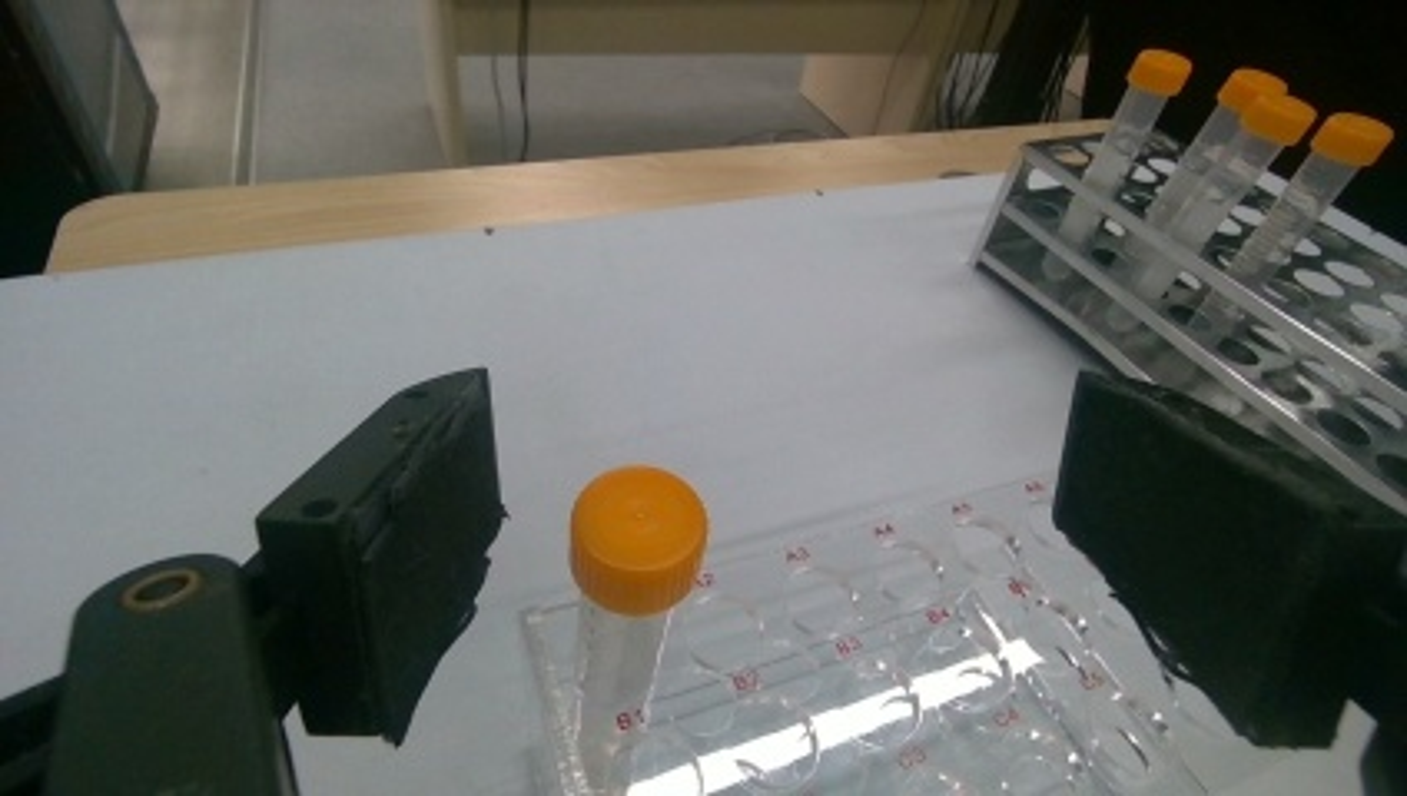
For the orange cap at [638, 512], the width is 1.9 cm.
